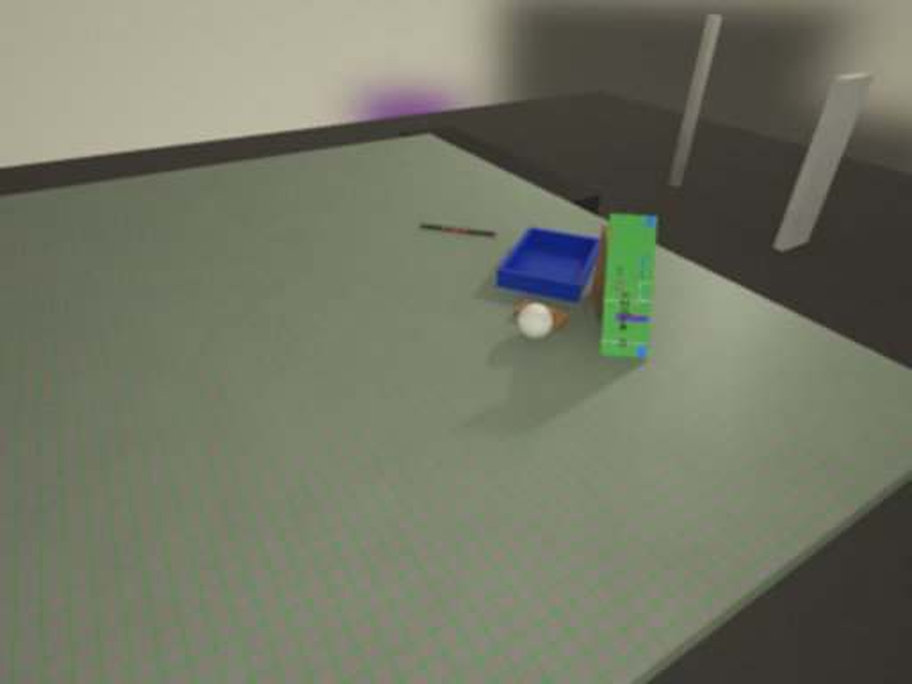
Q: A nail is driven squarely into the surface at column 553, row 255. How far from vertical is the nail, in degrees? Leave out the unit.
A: 1
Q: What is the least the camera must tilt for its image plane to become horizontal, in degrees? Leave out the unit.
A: 55
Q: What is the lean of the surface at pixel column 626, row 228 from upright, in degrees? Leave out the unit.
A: 38
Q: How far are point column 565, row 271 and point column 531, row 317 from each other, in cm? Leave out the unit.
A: 20.4
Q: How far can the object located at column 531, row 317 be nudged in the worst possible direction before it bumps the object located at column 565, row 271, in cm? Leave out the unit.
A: 8.2
